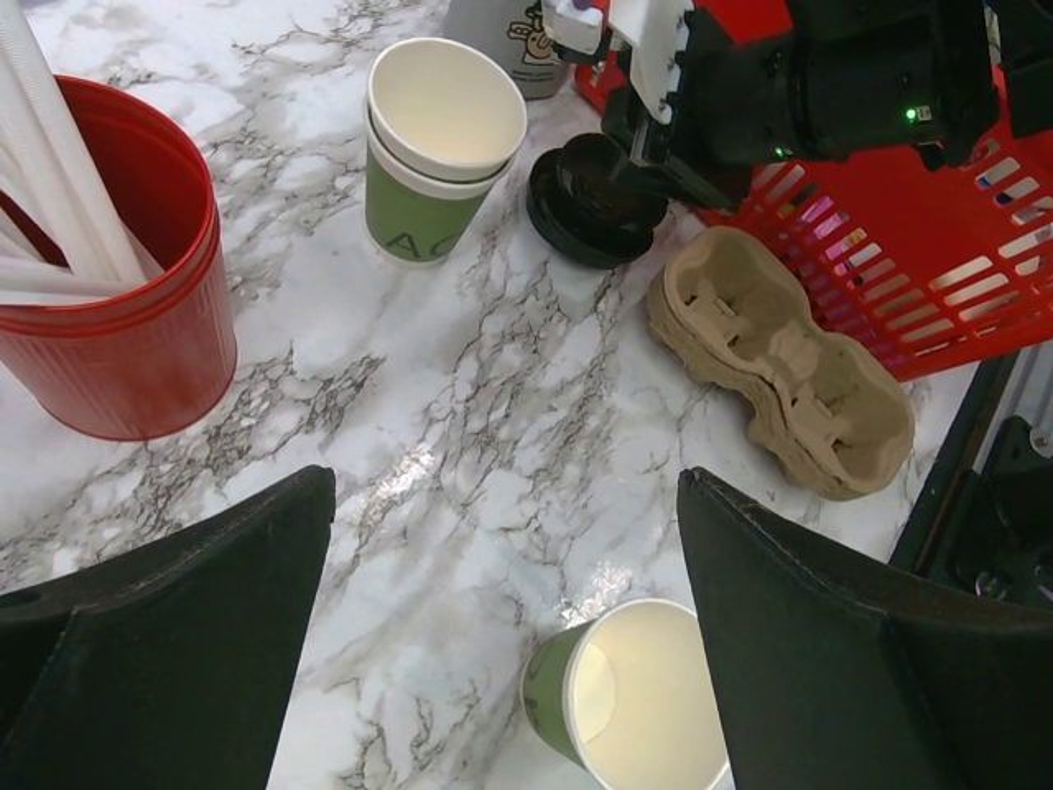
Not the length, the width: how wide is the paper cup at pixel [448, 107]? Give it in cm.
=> 8.7 cm
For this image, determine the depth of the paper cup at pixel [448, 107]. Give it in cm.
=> 35.5 cm
